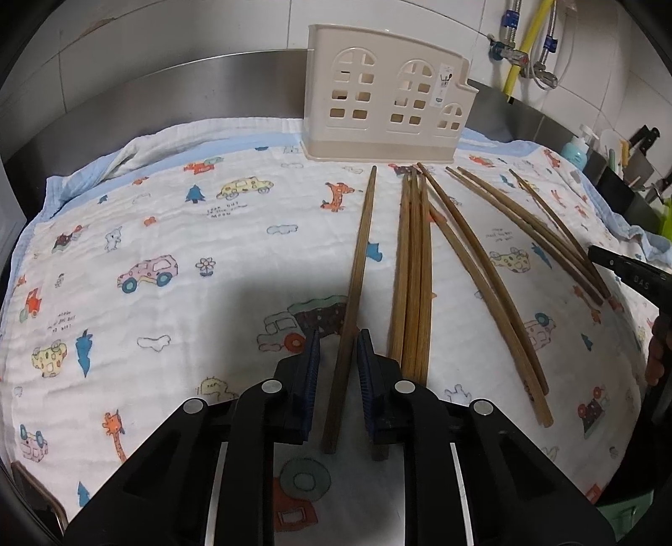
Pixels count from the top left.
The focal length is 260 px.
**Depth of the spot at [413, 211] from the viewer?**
0.199 meters.

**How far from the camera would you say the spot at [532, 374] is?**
0.117 meters.

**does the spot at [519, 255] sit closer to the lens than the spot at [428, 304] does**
No.

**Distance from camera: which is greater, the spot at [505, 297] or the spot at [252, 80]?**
The spot at [252, 80].

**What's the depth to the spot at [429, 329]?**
0.136 meters.

